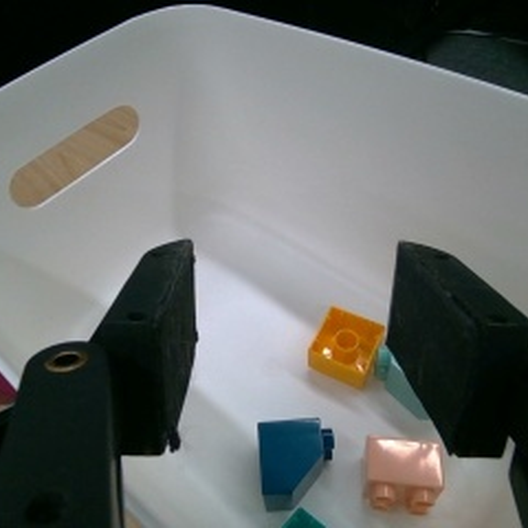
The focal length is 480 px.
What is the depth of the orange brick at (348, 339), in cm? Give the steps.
Real span ≈ 3.5 cm
Endpoints: (334, 377), (358, 316)
Span in the image = √((358 − 334)² + (377 − 316)²) = 66 px
Distance from the camera = focal length × real span / span in the image = 480 × 3.5 / 66 = 25.5 cm
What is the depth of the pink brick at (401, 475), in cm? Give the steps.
Real span ≈ 3.1 cm
Endpoints: (366, 471), (443, 480)
Span in the image = √((443 − 366)² + (480 − 471)²) = 78 px
Distance from the camera = focal length × real span / span in the image = 480 × 3.1 / 78 = 19.1 cm
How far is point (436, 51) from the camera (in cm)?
169.2
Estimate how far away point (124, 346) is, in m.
0.074
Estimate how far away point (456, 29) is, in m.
1.752
